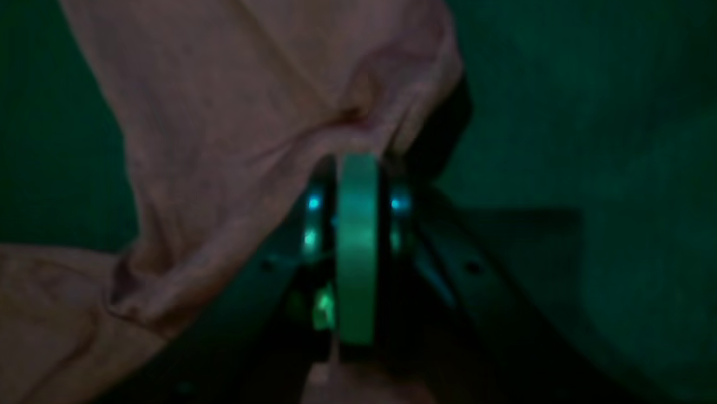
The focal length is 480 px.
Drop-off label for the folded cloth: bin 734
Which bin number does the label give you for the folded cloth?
The label says the folded cloth goes in bin 734.
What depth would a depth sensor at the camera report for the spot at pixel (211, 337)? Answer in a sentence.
Judging by eye, the spot at pixel (211, 337) is 6.5 centimeters from the camera.
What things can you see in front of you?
I can see a crumpled pinkish-brown cloth, a dark green surface and my dark gripper with a green strip in the middle.
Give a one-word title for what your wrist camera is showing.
Fabric
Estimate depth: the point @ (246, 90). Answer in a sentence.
In this image, the depth of the point @ (246, 90) is roughly 16.9 centimeters.
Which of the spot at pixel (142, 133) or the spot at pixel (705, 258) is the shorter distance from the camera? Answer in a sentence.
Depth-wise, of the spot at pixel (142, 133) and the spot at pixel (705, 258), the nearer is the spot at pixel (705, 258).
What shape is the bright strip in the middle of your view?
It's a tall, narrow rectangle.
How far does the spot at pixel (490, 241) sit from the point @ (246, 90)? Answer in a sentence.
distance from the point @ (246, 90) to the spot at pixel (490, 241) is roughly 10.0 centimeters
